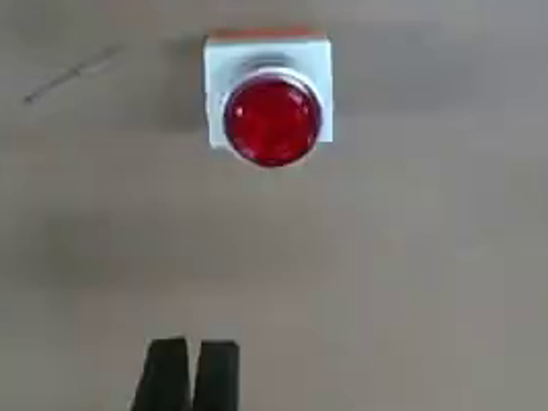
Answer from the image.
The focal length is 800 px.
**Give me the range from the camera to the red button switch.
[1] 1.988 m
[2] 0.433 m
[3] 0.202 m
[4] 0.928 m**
[3]

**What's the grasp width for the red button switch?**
0.024 m.

